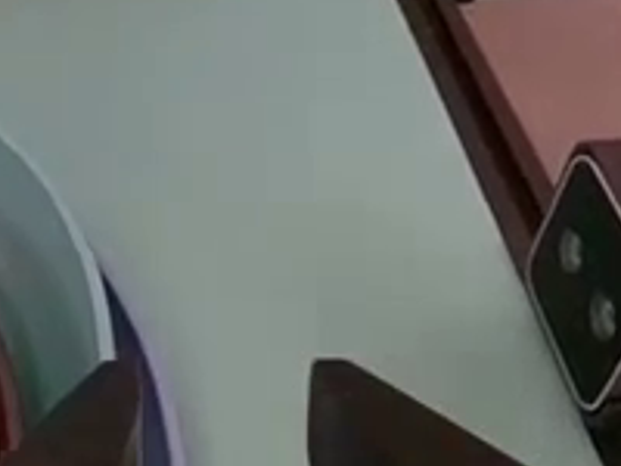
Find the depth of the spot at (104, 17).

34.1 cm

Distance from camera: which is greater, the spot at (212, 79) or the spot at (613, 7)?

the spot at (613, 7)

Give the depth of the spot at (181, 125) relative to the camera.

30.5 cm

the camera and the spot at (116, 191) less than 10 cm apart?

nope

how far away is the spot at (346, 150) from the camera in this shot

30.1 cm

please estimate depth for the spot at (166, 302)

25.9 cm

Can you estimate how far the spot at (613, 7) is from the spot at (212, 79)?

156.9 cm

